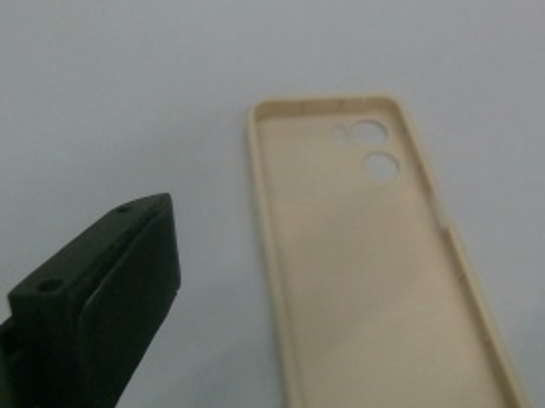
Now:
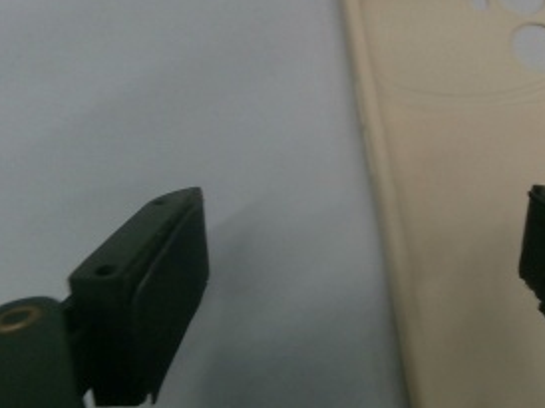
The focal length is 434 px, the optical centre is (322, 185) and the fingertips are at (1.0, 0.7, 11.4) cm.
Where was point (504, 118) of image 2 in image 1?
[358, 210]
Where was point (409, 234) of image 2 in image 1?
[288, 287]
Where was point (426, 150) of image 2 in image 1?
[303, 229]
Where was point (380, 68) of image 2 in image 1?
[271, 178]
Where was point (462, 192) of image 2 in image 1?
[329, 258]
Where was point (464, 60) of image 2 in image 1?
[331, 174]
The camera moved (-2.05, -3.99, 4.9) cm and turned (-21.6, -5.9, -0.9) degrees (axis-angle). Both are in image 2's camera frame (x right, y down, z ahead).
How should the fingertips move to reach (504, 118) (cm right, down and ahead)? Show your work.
Match in image 1: (358, 210)
Lens distortion: small
Corrected for the turn = (358, 210) rotated by (21.6, 5.9, 0.9) degrees = (408, 41)
Shift in x = 408 - 504 = -96 px
Pixels from centre = 408 - 322 = 86 px
Depth = (focal length · move right - pixels from centre · move ahead) / shift = (434 · (-2.05) - 86 · 4.9) / (-96) = (-889.7 - 421.4) / (-96) = -1311.1 / (-96) = 13.7 cm
Right of the camera = (x - centre x) · depth / focal length = (504 - 322) · 13.7 / 434 = 5.7 cm
Down from the camera = (y - centre y) · depth / focal length = (118 - 185) · 13.7 / 434 = -2.1 cm
From the fingertips = (right, down, depth) - fingertips = (5.7, -2.1, 13.7) - (1.0, 0.7, 11.4) = (4.7, -2.8, 2.3) cm
Between the fingers? no
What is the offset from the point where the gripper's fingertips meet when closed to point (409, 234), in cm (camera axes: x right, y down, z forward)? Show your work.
Match in image 1: (288, 287)
Lens distortion: small
Corrected for the turn = (288, 287) rotated by (21.6, 5.9, 0.9) degrees = (333, 121)
Shift in y = 121 - 234 = -113 px
Pixels from centre = 121 - 185 = -64 px
Depth = (focal length · move down - pixels from centre · move ahead) / shift = (434 · (-3.99) - (-64) · 4.9) / (-113) = (-1731.66 - (-313.6)) / (-113) = -1418.06 / (-113) = 12.5 cm
Right of the camera = (x - centre x) · depth / focal length = (409 - 322) · 12.5 / 434 = 2.5 cm
Down from the camera = (y - centre y) · depth / focal length = (234 - 185) · 12.5 / 434 = 1.4 cm
From the fingertips = (right, down, depth) - fingertips = (2.5, 1.4, 12.5) - (1.0, 0.7, 11.4) = (1.5, 0.7, 1.1) cm
Between the fingers? maybe
